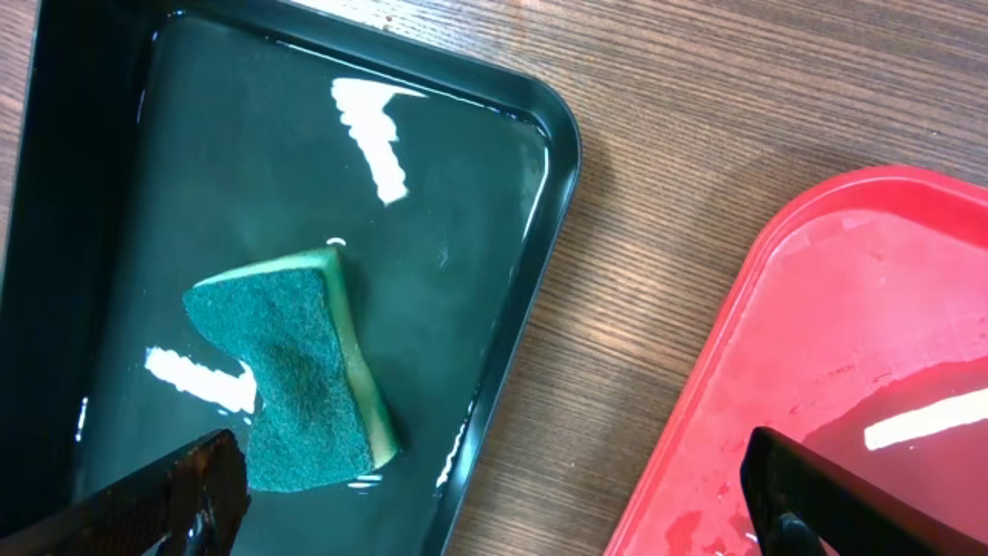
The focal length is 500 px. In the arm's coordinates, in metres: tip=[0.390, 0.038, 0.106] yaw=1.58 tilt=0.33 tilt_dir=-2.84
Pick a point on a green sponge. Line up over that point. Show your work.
Green sponge: at (301, 371)
Where the gripper would land: (520, 324)
Gap right in the image ≈ -0.082 m
Gap up in the image ≈ -0.016 m
Image right, in the arm's axes = (cos(yaw), sin(yaw)) = (cos(1.58), sin(1.58)) = (-0.009, 1.000)
Image up, in the arm's axes = (-sin(yaw), cos(yaw)) = (-1.000, -0.009)
Move = gap right × image right + gap up × image up = -0.082 × (-0.009, 1.000) + (-0.016) × (-1.000, -0.009) = (0.017, -0.082) m
Target = tip + move = (0.390, 0.038) + (0.017, -0.082) = (0.407, -0.044) m
Distance to move = √(0.017² + (-0.082)²) = 0.084 m
Lined up to begin with (within 0.02 m)? 0.084 ≥ 0.02, so no
